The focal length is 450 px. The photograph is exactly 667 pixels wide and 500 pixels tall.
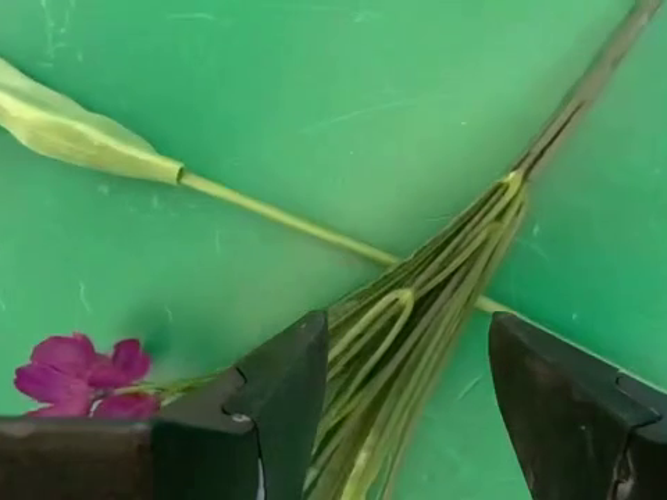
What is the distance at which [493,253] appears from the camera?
13.7 cm

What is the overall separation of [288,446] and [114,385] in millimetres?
98

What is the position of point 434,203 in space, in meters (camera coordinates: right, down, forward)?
(0.033, -0.015, 0.144)

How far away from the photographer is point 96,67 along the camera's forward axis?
168 millimetres

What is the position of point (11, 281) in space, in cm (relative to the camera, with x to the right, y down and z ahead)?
(-12.5, 1.2, 18.1)

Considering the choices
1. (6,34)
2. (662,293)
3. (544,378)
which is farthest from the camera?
(6,34)

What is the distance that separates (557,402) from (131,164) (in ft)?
0.45

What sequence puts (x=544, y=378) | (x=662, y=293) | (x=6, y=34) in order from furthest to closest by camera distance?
(x=6, y=34) → (x=662, y=293) → (x=544, y=378)

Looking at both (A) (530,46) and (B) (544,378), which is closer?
(B) (544,378)

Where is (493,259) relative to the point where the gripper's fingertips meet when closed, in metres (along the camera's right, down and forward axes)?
(0.034, -0.017, 0.028)

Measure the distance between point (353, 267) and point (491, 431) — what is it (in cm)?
7.0

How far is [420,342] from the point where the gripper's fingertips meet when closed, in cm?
3.3

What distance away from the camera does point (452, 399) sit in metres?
0.14

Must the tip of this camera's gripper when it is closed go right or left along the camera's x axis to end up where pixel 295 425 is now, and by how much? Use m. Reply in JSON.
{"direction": "left", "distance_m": 0.022}

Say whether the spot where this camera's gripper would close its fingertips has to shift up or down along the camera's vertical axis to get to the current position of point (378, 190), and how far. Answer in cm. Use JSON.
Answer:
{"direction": "up", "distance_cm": 4.0}

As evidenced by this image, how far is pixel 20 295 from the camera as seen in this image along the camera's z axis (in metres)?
0.18

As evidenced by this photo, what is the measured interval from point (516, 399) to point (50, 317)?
171mm

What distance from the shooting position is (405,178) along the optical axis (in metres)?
0.14

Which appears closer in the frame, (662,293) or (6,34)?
(662,293)

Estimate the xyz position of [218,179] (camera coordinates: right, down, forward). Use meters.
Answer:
(-0.040, -0.025, 0.160)

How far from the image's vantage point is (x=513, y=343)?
0.09 metres

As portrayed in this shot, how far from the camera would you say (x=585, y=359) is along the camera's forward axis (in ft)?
0.25

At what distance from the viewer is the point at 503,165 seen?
138 mm

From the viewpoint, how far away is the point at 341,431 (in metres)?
0.14

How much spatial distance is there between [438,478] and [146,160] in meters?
0.14

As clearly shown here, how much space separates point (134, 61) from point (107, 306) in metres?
0.09
